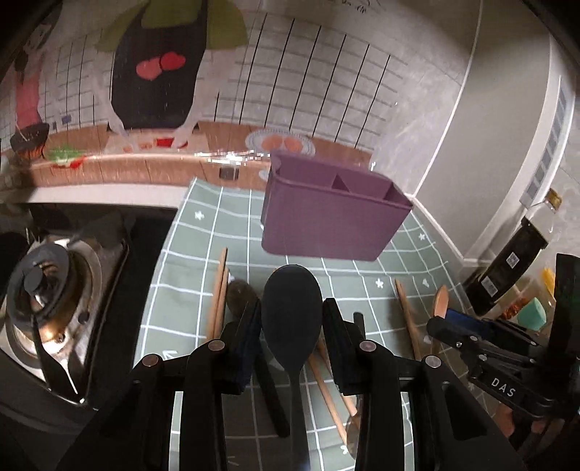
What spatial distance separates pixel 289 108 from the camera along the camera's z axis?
30.1cm

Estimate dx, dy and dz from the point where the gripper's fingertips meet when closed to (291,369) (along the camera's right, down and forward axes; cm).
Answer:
(0.1, 2.4, -3.6)

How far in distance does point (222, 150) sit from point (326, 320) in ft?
1.082

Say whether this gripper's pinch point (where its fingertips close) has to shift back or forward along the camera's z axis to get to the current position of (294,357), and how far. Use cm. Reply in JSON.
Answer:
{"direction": "back", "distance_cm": 3.4}

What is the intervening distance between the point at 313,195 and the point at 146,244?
8.27 inches

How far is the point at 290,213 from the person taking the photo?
24.3cm

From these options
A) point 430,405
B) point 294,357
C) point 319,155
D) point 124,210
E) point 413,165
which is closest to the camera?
point 430,405

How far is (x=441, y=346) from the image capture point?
23.1 cm

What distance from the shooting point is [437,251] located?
0.348m

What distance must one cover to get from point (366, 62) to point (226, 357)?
1.320 feet

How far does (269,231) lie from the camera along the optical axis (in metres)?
0.264

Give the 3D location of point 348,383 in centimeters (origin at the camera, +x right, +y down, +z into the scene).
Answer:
(2.0, 4.7, 6.3)

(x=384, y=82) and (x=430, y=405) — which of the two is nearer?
(x=430, y=405)

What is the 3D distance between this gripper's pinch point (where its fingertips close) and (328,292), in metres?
0.138

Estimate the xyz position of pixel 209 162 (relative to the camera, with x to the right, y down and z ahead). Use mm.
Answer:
(-135, -136, 333)

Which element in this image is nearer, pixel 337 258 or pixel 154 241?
pixel 154 241

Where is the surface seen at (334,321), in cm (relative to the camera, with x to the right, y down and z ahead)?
(1.9, 3.4, 9.5)

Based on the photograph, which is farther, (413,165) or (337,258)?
(413,165)

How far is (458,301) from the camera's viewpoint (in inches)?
11.24

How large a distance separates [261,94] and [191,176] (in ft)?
0.586

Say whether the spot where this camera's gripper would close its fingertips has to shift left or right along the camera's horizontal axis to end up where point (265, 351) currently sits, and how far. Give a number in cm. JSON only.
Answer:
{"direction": "left", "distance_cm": 2.4}

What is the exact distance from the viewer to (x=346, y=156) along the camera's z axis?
36.9 cm

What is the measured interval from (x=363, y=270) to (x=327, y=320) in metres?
0.224

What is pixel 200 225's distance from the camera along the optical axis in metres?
0.281

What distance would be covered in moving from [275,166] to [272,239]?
0.087 m

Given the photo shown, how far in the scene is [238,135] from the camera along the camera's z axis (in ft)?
1.055

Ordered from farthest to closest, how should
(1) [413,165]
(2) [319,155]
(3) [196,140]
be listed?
(1) [413,165] > (2) [319,155] > (3) [196,140]
